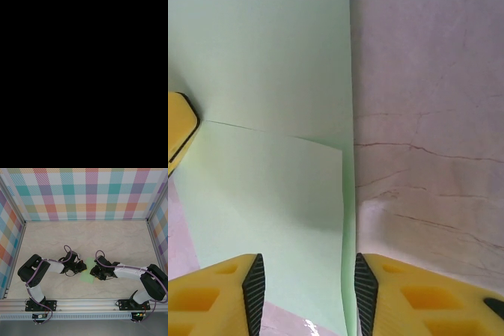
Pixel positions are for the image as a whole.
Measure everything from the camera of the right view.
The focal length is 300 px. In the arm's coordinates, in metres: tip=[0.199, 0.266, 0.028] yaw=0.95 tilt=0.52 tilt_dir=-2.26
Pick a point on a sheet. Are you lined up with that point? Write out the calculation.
Sheet: pixel (264, 67)
Spot straight below the gripper: (336, 231)
Offset right in the picture ~ -0.026 m
Offset up in the picture ~ 0.057 m
Picture right, in the arm's axes = (cos(yaw), sin(yaw)) = (cos(0.95), sin(0.95)) = (0.582, 0.813)
Picture up, in the arm's axes = (-sin(yaw), cos(yaw)) = (-0.813, 0.582)
Move = offset right * picture right + offset up * picture up = -0.026 * (0.582, 0.813) + 0.057 * (-0.813, 0.582) = (-0.061, 0.012) m
Goal = tip + move = (0.199, 0.266) + (-0.061, 0.012) = (0.138, 0.278) m
Distance to move = sqrt((-0.061)**2 + 0.012**2) = 0.062 m
Lined up (within 0.02 m)? 0.062 >= 0.02, so no
